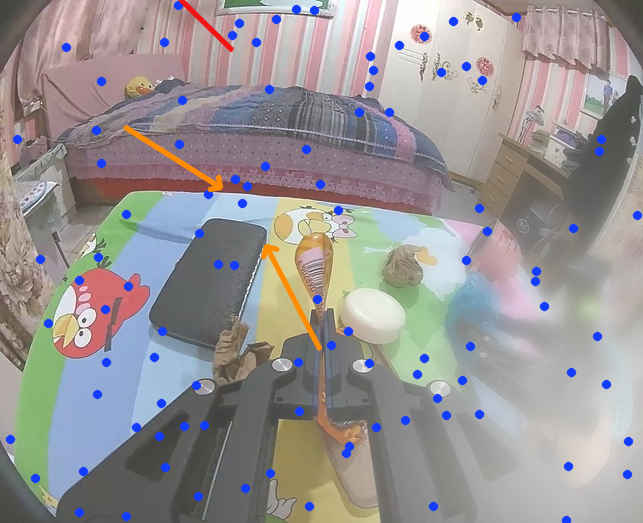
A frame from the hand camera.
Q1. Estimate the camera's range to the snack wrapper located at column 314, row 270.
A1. It's roughly 12.4 cm from the lens.

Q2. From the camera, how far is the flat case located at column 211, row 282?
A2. The depth is 21.5 cm.

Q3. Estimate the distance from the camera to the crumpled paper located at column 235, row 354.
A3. About 14.7 cm from the camera.

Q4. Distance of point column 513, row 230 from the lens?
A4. That's 156.0 cm.

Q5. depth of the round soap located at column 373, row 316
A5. Maybe 20.5 cm.

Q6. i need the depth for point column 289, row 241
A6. Close to 29.6 cm.

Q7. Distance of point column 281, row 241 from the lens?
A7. Approximately 29.4 cm.

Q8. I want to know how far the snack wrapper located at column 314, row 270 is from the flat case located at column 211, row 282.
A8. Best guess: 13.5 cm.

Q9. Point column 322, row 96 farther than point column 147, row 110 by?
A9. Depth difference is 66.3 cm.

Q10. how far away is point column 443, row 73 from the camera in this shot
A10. Point column 443, row 73 sits about 167.1 cm away.

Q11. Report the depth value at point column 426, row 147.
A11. Depth: 93.7 cm.

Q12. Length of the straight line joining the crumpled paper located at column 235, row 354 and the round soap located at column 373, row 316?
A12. The distance is about 11.7 cm.

